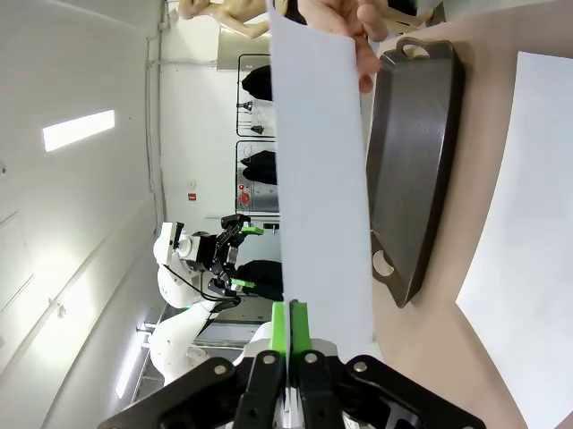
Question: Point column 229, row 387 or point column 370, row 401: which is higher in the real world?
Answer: Point column 229, row 387.

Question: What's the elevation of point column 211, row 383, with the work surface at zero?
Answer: 26 centimeters.

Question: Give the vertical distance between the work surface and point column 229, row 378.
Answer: 25 centimeters.

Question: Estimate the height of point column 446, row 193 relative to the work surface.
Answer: 0 centimeters.

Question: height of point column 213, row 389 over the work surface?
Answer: 26 centimeters.

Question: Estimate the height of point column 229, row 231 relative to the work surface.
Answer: 29 centimeters.

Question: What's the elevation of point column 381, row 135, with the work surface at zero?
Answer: 0 centimeters.

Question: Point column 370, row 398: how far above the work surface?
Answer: 21 centimeters.

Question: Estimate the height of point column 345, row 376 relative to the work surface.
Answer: 22 centimeters.

